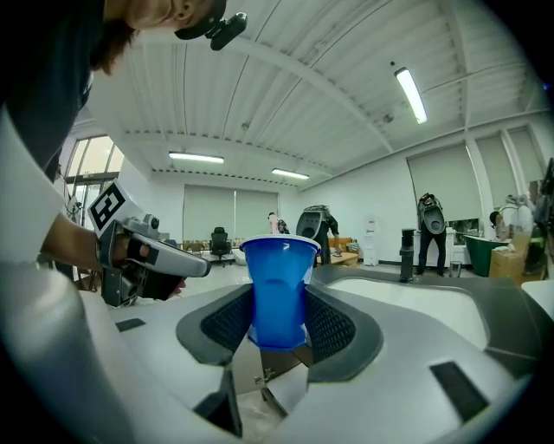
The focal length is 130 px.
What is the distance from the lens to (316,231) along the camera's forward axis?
5.140ft

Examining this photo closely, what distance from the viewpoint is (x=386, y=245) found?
103.67 inches

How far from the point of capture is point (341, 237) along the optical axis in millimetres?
3762

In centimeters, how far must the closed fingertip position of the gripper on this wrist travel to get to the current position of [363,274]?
55.9

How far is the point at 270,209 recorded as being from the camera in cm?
502.2

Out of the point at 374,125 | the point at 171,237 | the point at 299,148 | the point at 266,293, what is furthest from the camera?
the point at 171,237

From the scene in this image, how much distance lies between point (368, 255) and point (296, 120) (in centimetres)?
332.4

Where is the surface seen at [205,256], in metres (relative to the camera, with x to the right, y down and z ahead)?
(-2.110, 1.014, 3.543)

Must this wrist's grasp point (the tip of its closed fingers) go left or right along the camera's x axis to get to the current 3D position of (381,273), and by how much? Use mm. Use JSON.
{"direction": "right", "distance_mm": 445}

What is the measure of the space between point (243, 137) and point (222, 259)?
329.0cm

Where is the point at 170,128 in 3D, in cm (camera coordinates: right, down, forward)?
(-201.0, -175.5, 174.4)

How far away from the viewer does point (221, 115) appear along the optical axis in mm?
1751

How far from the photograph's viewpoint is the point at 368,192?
10.033 feet

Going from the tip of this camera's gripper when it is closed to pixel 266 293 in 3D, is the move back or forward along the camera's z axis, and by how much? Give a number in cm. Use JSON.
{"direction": "back", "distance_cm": 2.1}

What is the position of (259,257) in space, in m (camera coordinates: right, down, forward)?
(-0.013, 0.026, 0.095)

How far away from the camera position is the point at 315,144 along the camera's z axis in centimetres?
268.7

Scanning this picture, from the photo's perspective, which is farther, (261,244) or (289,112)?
(289,112)

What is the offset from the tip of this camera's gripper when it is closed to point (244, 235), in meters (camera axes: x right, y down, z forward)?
(-1.142, 0.425, 4.459)

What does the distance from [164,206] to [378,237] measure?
20.197 ft

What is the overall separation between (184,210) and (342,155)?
16.212ft

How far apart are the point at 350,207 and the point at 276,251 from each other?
13.324 feet

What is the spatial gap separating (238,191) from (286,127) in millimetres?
2885

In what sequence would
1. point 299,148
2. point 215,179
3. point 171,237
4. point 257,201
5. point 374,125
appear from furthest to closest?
point 257,201
point 215,179
point 171,237
point 299,148
point 374,125

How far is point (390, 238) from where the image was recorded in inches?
100.55

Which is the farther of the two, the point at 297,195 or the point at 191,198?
the point at 297,195

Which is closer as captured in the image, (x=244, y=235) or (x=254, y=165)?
(x=254, y=165)

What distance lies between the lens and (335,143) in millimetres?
2605
